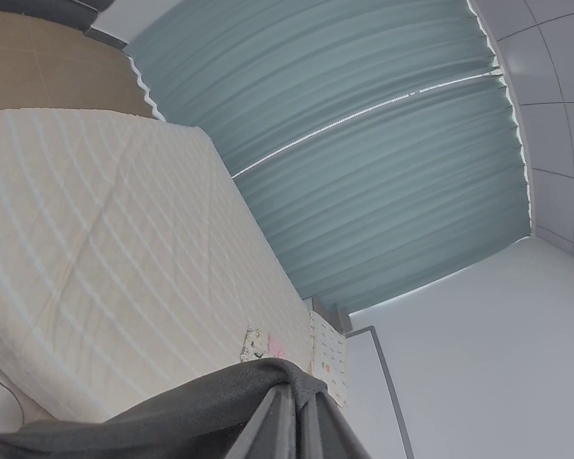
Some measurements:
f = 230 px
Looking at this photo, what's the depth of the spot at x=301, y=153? The camera sees the spot at x=301, y=153 at a depth of 1.80 m.
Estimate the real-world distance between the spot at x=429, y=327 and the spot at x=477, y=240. The spot at x=429, y=327 and the spot at x=477, y=240 sit about 1.05 m from each other.
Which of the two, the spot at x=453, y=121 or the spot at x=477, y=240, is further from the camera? Between the spot at x=453, y=121 and the spot at x=477, y=240, the more distant from the lens is the spot at x=477, y=240.
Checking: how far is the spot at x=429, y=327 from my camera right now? The spot at x=429, y=327 lies at roughly 1.54 m from the camera.
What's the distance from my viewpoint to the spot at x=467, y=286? The spot at x=467, y=286 is at a depth of 1.70 m.
